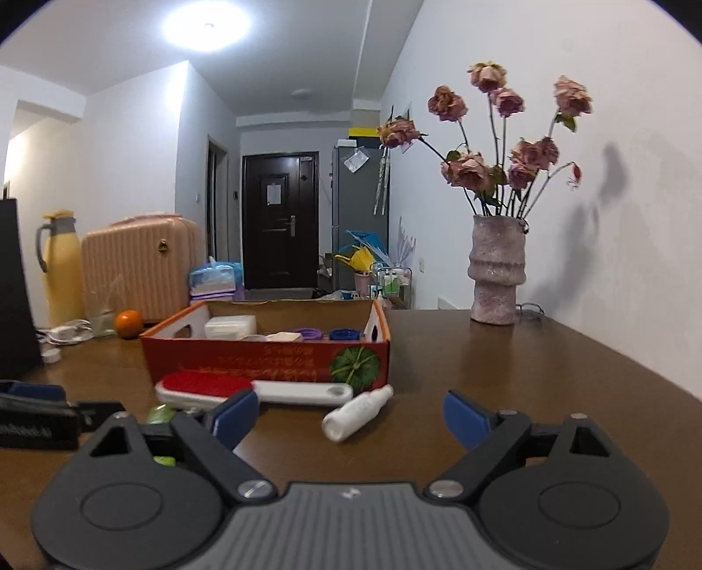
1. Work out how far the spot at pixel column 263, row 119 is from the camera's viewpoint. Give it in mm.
3966 mm.
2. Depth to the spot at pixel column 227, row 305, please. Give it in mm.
578 mm.
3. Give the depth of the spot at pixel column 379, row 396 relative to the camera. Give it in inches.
13.6 in.
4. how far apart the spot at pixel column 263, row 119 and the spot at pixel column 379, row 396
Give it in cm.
484.6 cm.
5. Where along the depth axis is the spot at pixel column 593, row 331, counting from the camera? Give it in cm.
57.9 cm.
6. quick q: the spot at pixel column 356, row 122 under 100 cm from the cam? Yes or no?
No.
